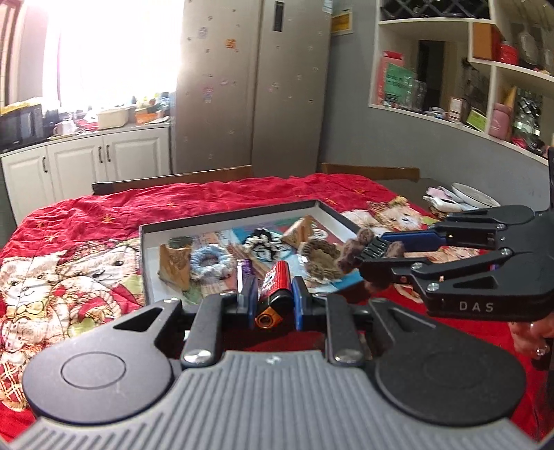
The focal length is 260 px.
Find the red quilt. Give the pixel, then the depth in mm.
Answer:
(103,215), 419 mm

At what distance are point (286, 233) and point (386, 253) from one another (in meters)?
0.212

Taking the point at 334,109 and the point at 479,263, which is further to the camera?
the point at 334,109

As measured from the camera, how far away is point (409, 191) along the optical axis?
752 mm

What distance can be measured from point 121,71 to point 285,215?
6.657ft

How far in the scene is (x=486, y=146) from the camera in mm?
731

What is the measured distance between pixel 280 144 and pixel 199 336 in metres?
1.525

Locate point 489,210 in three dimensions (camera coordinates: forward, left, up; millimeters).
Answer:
(169, -189, 9)

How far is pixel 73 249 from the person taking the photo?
12.77 inches

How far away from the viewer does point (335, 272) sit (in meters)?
0.322

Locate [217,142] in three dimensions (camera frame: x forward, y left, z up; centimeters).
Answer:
(135.6, 31.5, 42.7)

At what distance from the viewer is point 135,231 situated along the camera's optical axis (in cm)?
40.6

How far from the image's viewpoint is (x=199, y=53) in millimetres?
1082

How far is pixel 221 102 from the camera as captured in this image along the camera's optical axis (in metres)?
1.261

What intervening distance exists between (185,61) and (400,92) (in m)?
1.119

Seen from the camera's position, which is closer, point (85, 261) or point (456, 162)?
point (85, 261)

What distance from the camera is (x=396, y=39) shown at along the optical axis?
3.621 feet

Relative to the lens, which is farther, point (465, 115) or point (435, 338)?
point (465, 115)
